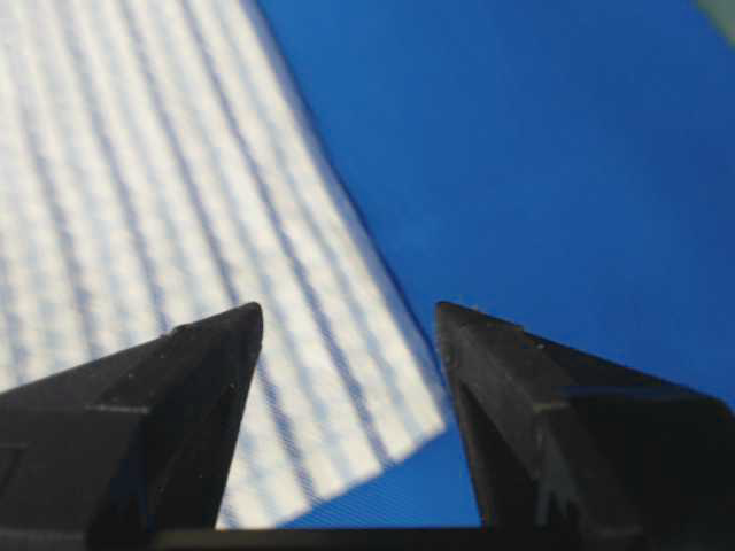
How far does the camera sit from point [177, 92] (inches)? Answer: Around 12.6 inches
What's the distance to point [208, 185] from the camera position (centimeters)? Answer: Around 29.6 centimeters
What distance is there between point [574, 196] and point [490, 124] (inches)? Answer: Around 1.9 inches
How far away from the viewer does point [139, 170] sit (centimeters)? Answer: Around 30.0 centimeters
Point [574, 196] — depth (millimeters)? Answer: Around 292 millimeters
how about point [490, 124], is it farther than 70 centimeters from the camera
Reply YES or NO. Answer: NO
